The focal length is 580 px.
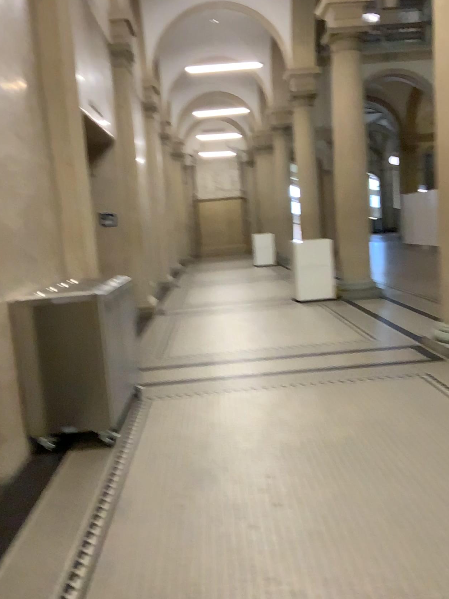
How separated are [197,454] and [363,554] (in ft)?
4.55

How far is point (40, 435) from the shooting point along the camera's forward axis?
3674 millimetres

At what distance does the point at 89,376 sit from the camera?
3655mm

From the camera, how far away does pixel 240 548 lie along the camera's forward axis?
97.3 inches

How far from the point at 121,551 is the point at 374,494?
124 centimetres

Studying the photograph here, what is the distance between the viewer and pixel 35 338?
3623mm

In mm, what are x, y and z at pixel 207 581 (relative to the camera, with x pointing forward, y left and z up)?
(2267, 65, -1100)

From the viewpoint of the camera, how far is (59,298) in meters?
3.61

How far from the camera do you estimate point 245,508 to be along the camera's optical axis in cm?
282

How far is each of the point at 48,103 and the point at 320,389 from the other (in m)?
3.25

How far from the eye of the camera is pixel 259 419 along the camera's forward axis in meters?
4.07

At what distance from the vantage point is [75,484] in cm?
326

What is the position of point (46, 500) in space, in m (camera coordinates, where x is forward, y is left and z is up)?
(3.09, 0.95, -1.07)

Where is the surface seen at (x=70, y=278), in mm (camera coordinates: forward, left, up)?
(4979, 1330, 177)

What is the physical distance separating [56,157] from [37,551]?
333cm

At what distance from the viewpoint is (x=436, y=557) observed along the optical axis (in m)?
2.30

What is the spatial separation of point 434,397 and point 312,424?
0.99 metres

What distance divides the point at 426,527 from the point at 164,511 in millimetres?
1221
